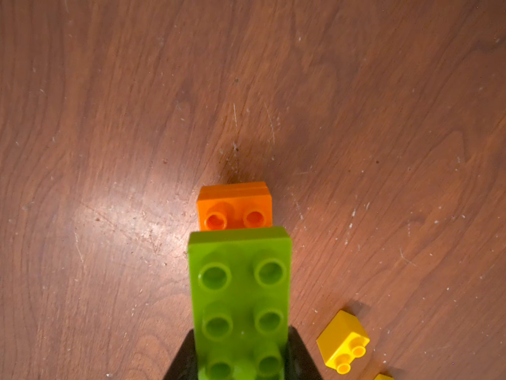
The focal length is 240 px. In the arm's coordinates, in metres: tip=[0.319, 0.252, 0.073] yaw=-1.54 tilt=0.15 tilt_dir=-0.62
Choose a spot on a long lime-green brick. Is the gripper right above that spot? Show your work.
Long lime-green brick: pixel (241, 294)
Where the gripper would land: (246, 343)
Error right in the image ≈ -0.003 m
Error up in the image ≈ 0.029 m
Image right, in the arm's axes = (cos(yaw), sin(yaw)) = (cos(-1.54), sin(-1.54)) = (0.031, -1.000)
Image up, in the arm's axes = (-sin(yaw), cos(yaw)) = (1.000, 0.031)
Move = error right × image right + error up × image up = -0.003 × (0.031, -1.000) + 0.029 × (1.000, 0.031) = (0.029, 0.004) m
Goal = tip + move = (0.319, 0.252) + (0.029, 0.004) = (0.348, 0.256) m
Length of the move = √(0.029² + 0.004²) = 0.029 m
Lined up (within 0.02 m)? 0.029 ≥ 0.02, so no
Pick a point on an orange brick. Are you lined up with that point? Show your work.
Orange brick: pixel (235, 206)
Where the gripper would land: (246, 343)
Error right in the image ≈ -0.004 m
Error up in the image ≈ 0.045 m
Image right, in the arm's axes = (cos(yaw), sin(yaw)) = (cos(-1.54), sin(-1.54)) = (0.031, -1.000)
Image up, in the arm's axes = (-sin(yaw), cos(yaw)) = (1.000, 0.031)
Move = error right × image right + error up × image up = -0.004 × (0.031, -1.000) + 0.045 × (1.000, 0.031) = (0.045, 0.005) m
Goal = tip + move = (0.319, 0.252) + (0.045, 0.005) = (0.364, 0.257) m
Length of the move = √(0.045² + 0.005²) = 0.045 m
Lined up (within 0.02 m)? 0.045 ≥ 0.02, so no
